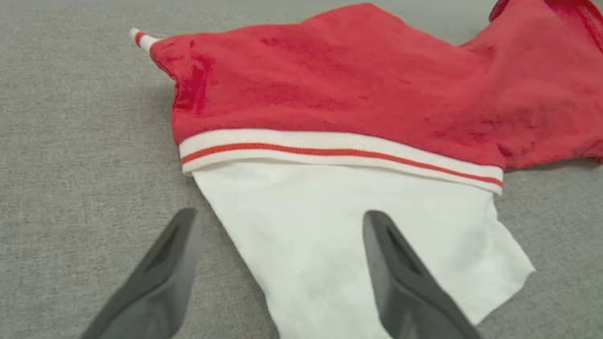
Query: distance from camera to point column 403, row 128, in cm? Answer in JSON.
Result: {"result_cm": 20.1}
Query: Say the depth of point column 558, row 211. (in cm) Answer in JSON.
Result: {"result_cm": 22.4}
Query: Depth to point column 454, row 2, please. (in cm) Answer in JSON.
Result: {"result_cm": 91.4}
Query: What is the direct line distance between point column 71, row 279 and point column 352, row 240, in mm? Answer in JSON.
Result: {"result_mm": 107}
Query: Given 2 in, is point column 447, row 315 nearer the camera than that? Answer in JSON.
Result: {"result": false}
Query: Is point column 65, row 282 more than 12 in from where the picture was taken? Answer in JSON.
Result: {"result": false}
